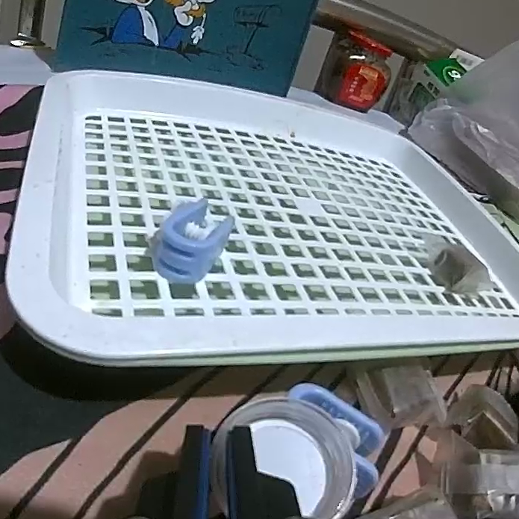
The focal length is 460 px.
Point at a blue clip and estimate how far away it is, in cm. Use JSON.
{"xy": [184, 258], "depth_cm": 17.9}
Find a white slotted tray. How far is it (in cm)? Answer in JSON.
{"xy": [334, 200], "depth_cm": 28.7}
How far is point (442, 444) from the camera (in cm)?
16.9
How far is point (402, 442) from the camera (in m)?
0.175
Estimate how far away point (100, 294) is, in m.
0.173
